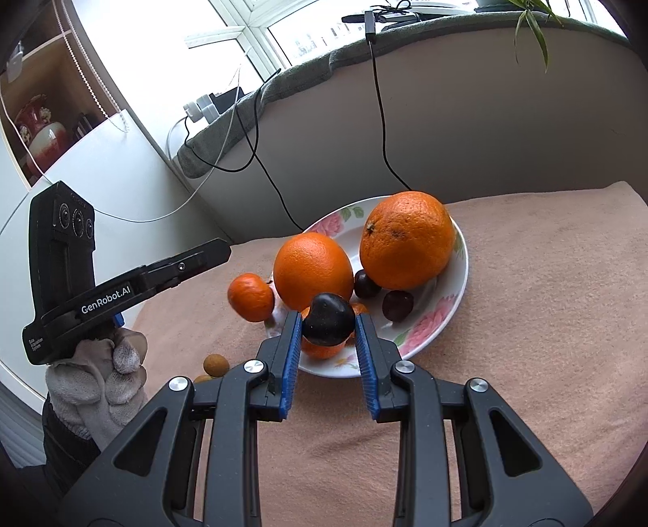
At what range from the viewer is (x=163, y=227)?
49.5 centimetres

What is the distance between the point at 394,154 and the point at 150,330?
20.56 inches

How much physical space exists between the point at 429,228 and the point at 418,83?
0.814ft

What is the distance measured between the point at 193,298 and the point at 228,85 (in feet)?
2.61

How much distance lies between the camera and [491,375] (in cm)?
11.8

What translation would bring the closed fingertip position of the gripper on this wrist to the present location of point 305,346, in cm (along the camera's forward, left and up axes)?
(2.6, 1.4, -2.3)

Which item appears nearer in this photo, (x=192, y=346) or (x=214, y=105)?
(x=192, y=346)

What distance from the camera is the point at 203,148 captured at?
1.433 feet

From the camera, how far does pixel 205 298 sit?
1.109 ft

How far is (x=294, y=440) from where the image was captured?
14.9 cm

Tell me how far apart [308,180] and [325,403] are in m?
0.36

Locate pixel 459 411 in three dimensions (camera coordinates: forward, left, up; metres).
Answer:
(0.061, -0.044, -0.051)

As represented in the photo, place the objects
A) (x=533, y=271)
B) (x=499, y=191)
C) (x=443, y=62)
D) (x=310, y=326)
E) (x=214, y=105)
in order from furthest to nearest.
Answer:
1. (x=214, y=105)
2. (x=499, y=191)
3. (x=443, y=62)
4. (x=533, y=271)
5. (x=310, y=326)

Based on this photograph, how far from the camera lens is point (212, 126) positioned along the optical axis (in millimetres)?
398

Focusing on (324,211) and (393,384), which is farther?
(324,211)

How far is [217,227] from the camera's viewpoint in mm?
635

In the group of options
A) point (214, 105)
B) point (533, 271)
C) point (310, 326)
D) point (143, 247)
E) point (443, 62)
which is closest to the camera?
point (310, 326)

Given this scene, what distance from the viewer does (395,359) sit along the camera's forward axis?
0.09 metres

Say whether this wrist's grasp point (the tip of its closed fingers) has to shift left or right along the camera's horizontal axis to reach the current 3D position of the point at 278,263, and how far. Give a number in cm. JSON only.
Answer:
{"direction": "left", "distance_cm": 3.9}

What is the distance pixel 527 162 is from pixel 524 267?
24.8 centimetres

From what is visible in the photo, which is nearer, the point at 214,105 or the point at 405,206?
the point at 405,206

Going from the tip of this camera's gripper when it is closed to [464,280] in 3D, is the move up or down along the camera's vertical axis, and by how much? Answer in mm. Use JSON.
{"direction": "up", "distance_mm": 21}

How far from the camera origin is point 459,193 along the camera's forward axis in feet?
1.16

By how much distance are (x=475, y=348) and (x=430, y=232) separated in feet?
0.28

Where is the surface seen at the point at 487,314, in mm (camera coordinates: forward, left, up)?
(147, -115, -42)

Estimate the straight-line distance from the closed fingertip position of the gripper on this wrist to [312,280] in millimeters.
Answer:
52

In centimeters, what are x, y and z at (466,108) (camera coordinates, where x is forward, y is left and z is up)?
(25.6, -19.3, 20.1)
